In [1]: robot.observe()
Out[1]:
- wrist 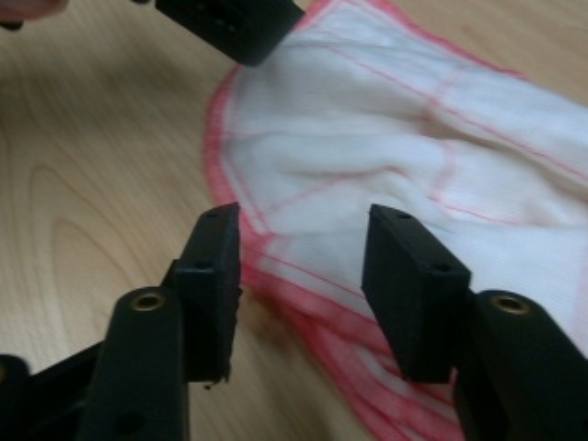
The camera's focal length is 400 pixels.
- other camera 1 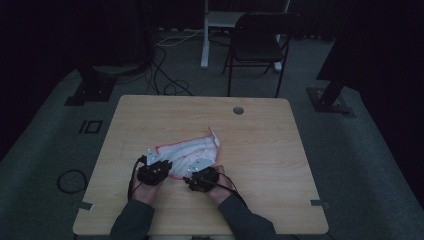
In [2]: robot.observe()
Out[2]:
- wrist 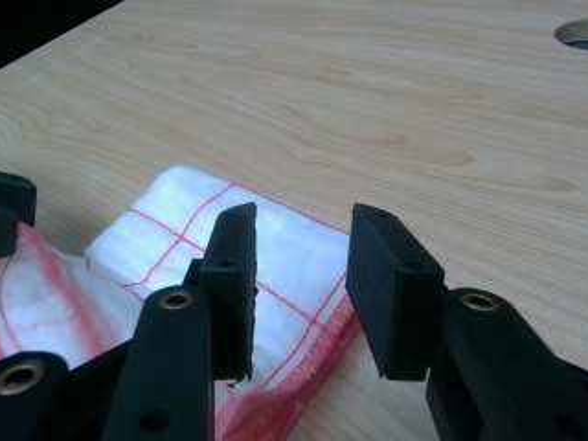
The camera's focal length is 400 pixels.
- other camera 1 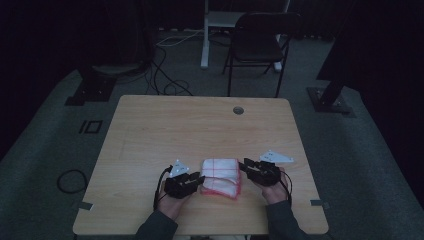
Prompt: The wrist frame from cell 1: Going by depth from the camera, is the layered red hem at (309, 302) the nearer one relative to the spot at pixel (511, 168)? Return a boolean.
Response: true

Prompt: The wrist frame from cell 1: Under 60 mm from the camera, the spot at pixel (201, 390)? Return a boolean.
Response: false

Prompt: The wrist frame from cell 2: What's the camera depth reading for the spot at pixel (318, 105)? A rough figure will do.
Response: 299 mm

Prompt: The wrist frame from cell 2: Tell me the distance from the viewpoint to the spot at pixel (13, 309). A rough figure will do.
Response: 155 mm

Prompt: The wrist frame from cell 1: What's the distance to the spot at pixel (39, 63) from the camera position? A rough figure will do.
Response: 176 mm

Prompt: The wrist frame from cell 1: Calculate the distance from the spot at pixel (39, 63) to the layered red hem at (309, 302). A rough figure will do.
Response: 168 mm

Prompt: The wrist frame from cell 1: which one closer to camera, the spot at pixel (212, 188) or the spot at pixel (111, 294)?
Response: the spot at pixel (111, 294)

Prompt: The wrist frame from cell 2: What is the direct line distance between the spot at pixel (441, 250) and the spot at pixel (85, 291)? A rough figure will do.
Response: 167 mm

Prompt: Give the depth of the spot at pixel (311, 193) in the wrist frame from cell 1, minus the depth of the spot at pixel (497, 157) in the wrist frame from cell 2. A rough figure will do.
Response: -86 mm

